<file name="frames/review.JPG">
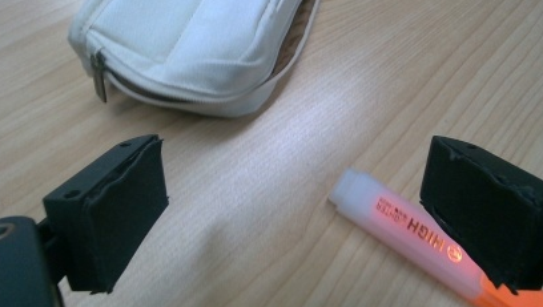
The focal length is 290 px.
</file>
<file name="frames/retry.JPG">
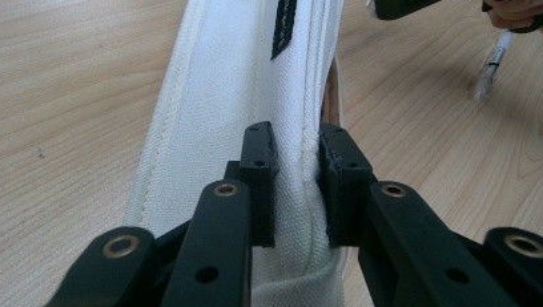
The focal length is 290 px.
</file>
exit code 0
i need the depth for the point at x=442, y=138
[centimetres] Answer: about 22.7 cm
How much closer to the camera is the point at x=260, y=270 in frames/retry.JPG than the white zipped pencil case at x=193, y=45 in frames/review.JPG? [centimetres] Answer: 5.2 cm
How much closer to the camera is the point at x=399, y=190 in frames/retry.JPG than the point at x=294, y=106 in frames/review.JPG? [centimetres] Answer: 10.4 cm
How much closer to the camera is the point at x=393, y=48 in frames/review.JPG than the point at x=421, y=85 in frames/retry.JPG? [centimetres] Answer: 4.4 cm
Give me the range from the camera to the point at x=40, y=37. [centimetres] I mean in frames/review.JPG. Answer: about 19.0 cm
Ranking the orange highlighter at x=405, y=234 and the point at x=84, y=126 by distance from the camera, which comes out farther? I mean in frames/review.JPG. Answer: the point at x=84, y=126
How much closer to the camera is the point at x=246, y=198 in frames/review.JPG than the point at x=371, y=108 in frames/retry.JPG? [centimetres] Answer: 6.7 cm
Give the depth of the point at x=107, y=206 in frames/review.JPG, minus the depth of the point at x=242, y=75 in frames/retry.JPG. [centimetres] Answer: -12.2 cm
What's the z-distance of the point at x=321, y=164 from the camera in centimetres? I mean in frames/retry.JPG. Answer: about 9.8 cm
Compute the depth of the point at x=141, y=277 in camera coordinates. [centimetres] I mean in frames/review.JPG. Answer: about 13.8 cm
